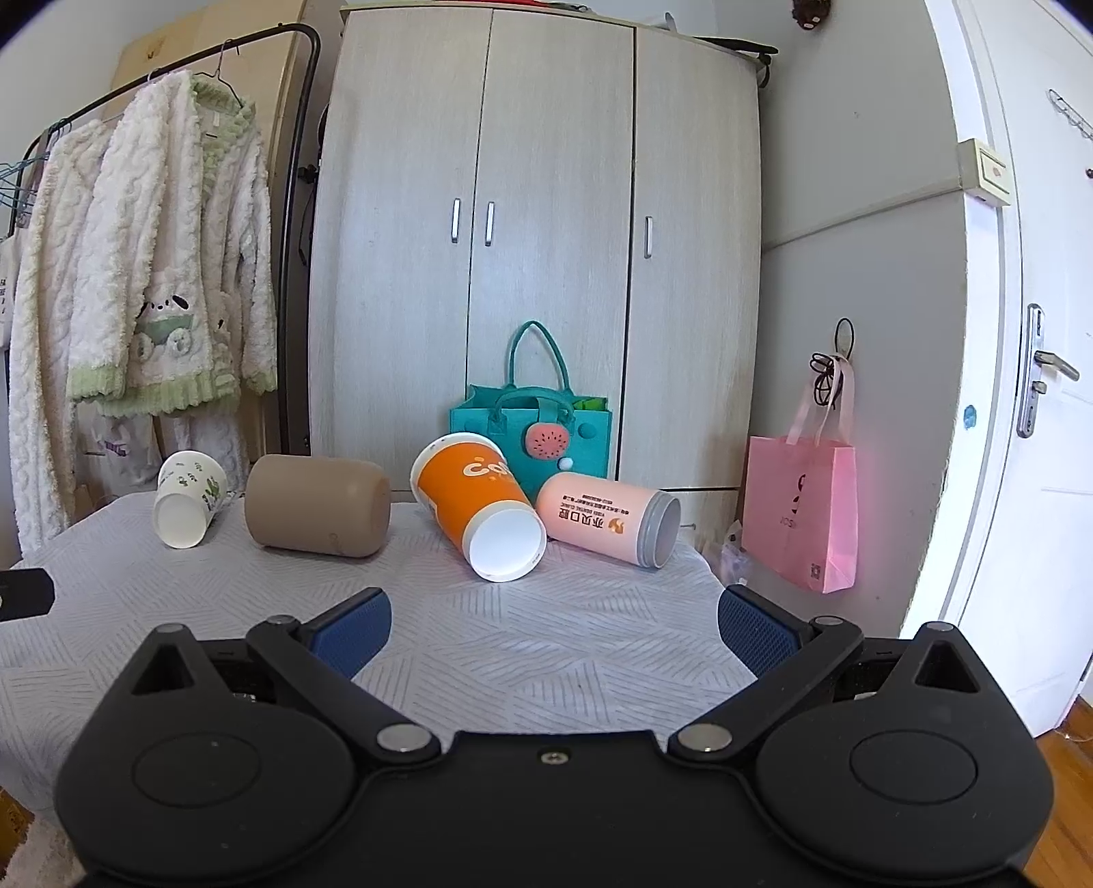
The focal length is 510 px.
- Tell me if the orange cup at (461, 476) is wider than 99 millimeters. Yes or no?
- No
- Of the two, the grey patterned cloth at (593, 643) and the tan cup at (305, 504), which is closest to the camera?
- The grey patterned cloth
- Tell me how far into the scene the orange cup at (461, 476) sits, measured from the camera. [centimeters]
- 39.4 centimeters
